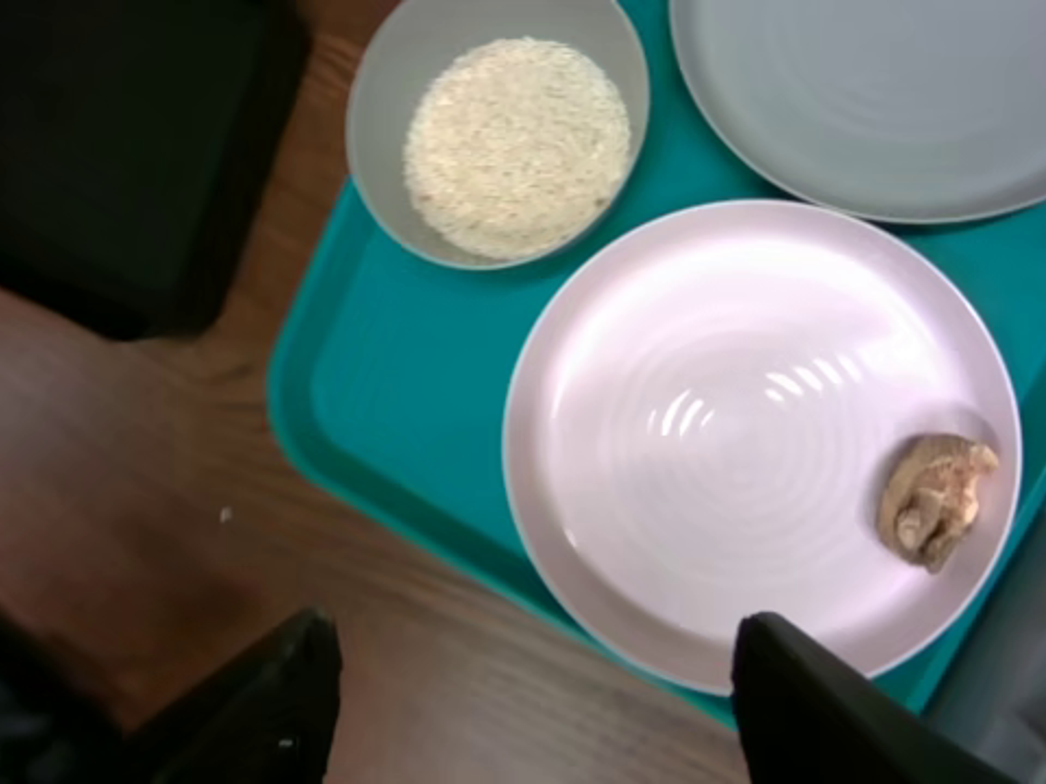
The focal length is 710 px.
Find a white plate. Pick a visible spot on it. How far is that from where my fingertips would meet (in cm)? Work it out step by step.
Where the fingertips would meet: at (532, 648), depth ≈ 9.5 cm
White plate: at (755, 345), depth ≈ 28.2 cm
Forward = object depth - fingertip depth = 28.2 - 9.5 = 18.7 cm
Right of the fingertips ≈ 8.8 cm
Down from the fingertips ≈ -5.2 cm
Straight-line distance = sqrt(forward^2 + right^2 + down^2) = sqrt(18.7^2 + 8.8^2 + (-5.2)^2) = 21.3 cm
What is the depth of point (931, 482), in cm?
25.2
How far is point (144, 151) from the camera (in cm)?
36.8
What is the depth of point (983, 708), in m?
0.23
